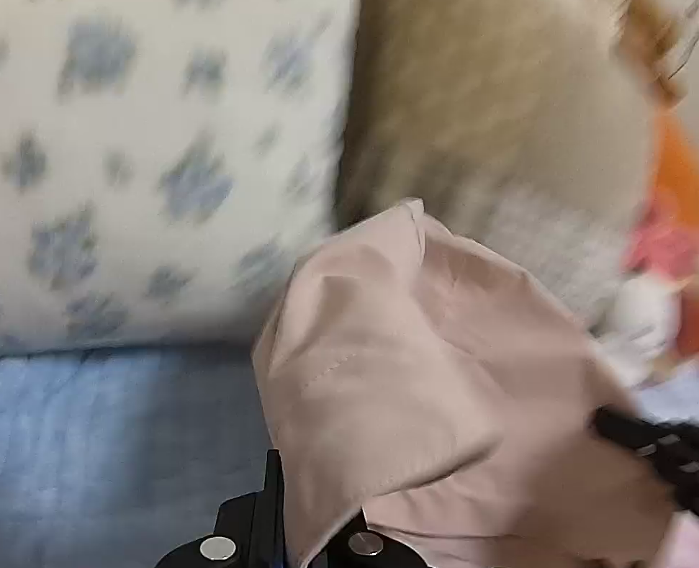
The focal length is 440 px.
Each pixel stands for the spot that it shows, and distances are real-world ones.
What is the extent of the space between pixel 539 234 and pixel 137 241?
0.285m

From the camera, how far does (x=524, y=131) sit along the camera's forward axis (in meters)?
0.294

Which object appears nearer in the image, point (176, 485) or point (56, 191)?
point (56, 191)

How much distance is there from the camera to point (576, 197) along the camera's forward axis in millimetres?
329

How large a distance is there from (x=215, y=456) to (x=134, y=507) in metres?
0.053

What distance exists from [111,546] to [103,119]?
0.190 metres

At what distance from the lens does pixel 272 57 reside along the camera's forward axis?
215 mm

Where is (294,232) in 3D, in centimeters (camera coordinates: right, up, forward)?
(-3.2, 3.1, 25.9)

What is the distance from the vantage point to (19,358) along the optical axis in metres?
0.196

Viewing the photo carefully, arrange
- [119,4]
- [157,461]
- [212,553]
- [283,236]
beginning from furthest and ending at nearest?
[283,236] → [157,461] → [119,4] → [212,553]

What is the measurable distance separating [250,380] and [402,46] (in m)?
0.250

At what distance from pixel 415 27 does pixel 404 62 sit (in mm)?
29

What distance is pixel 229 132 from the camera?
0.205m

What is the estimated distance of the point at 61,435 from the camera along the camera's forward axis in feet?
0.580

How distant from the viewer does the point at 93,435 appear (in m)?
0.186

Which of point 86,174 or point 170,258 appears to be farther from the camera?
point 170,258

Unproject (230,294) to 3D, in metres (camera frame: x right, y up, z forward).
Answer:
(-0.065, -0.005, 0.237)

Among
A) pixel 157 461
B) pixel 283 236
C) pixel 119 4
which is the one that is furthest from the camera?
pixel 283 236

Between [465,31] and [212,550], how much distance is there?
32.3cm

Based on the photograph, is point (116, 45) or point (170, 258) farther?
point (170, 258)

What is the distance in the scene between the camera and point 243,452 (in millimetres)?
218

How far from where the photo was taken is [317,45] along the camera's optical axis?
243mm

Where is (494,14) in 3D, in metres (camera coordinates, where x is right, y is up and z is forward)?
(0.110, 0.195, 0.265)
